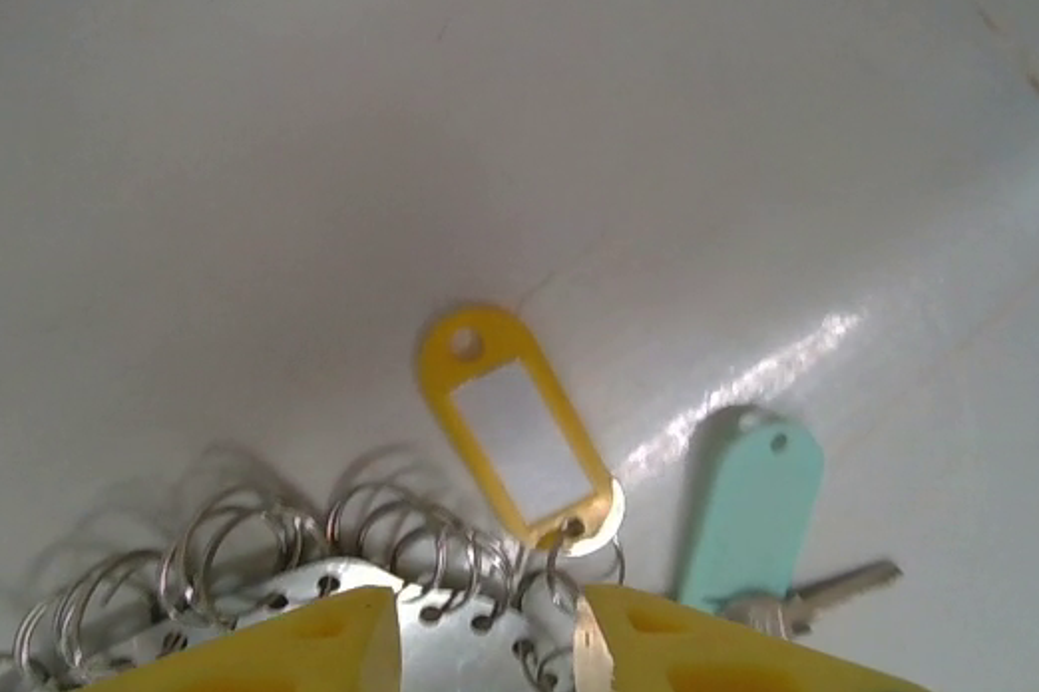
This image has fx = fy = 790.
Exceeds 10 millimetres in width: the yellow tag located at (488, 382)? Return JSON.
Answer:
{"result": true}
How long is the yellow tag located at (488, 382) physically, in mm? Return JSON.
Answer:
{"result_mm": 52}
